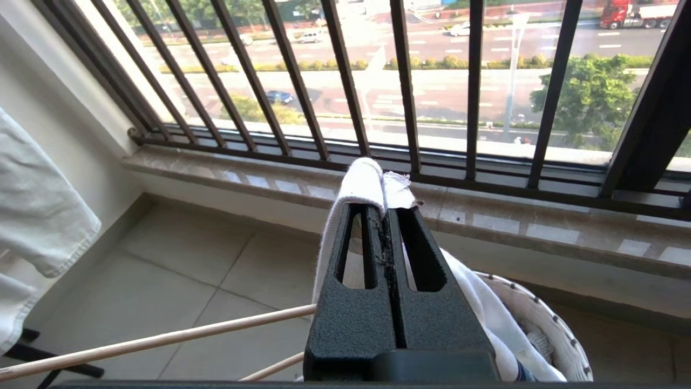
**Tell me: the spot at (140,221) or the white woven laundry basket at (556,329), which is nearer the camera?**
white woven laundry basket at (556,329)

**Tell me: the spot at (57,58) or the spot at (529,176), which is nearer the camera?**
spot at (529,176)

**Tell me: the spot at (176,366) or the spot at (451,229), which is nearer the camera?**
spot at (451,229)

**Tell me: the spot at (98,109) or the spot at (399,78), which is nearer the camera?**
spot at (399,78)

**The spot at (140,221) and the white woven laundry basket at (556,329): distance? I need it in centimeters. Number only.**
149.3

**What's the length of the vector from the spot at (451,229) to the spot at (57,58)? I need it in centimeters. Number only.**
119.4

